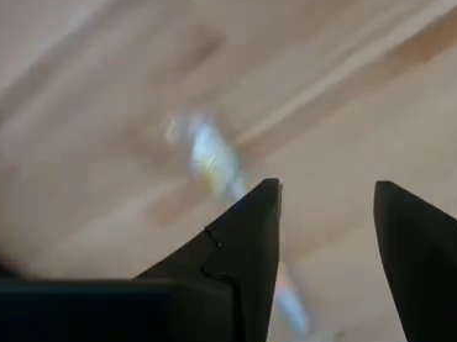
Counting only the direction the gripper points, the blurred toothbrush @ (x=209, y=158) is ahead of the jaw tips by 88 mm.
Relative to my fingers, the blurred toothbrush @ (x=209, y=158) is on my left.
